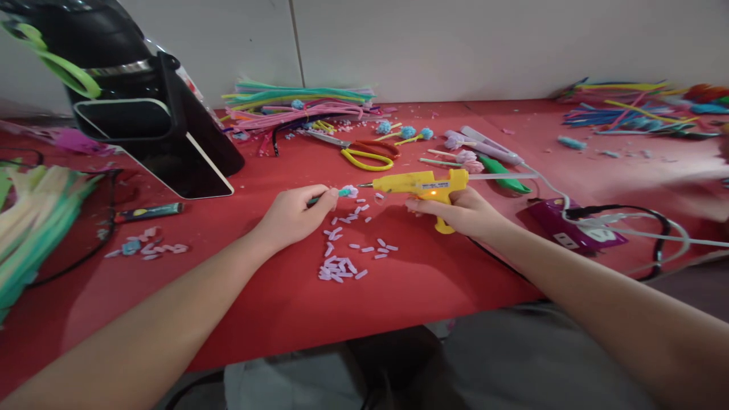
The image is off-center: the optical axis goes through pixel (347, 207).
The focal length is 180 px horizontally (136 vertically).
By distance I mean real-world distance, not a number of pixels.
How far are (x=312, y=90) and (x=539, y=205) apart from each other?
51.4cm

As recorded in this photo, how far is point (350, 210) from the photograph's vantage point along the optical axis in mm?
280

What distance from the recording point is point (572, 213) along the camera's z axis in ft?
0.856

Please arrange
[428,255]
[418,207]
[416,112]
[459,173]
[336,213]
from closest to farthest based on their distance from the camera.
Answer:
[459,173] → [418,207] → [428,255] → [336,213] → [416,112]

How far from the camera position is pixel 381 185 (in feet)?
0.755

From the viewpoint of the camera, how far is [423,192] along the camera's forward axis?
0.219 m

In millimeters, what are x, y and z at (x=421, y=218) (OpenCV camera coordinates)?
(111, 22, 275)

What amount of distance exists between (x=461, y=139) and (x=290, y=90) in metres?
0.379

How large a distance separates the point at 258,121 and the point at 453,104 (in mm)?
516

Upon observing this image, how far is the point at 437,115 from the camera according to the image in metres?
0.471

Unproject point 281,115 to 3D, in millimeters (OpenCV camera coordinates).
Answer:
(-129, -239, 362)

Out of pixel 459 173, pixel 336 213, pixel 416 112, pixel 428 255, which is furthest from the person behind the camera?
pixel 416 112

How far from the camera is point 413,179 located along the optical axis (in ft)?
0.701

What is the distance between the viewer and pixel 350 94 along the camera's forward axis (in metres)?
0.413

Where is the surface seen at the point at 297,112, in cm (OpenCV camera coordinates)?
(-10.0, -25.1, 37.0)

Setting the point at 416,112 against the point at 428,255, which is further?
the point at 416,112

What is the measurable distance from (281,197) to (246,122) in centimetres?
26.6

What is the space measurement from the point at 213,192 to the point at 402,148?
1.190ft

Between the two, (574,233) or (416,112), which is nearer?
(574,233)

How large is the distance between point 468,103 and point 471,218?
55.9 cm

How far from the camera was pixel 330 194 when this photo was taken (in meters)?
0.229

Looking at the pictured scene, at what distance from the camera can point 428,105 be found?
508 mm
